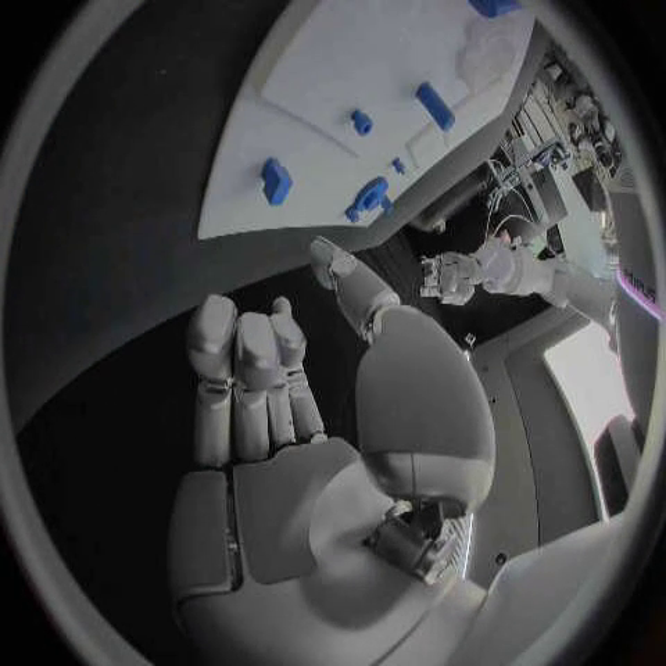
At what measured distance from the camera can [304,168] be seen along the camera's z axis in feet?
0.487

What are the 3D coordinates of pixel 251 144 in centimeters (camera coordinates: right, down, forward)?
(-5.1, -10.1, 9.5)

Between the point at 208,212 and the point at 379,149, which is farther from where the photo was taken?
the point at 379,149

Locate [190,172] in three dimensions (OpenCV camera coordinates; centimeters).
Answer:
(-9.0, -8.5, 8.6)

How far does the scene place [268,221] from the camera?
19.0 centimetres

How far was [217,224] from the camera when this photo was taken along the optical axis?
14.0 centimetres

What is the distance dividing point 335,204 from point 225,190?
0.170 meters

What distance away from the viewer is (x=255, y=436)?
82mm

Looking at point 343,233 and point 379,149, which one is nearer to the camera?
point 379,149

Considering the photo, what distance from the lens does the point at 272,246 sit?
258mm

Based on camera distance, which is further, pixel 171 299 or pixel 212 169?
pixel 171 299

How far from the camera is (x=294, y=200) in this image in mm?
185

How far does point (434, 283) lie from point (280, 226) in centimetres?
35.9

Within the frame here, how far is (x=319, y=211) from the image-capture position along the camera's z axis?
0.240 metres

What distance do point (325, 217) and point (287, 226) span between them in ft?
0.227

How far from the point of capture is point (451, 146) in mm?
242

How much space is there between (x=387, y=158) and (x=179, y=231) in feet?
0.827
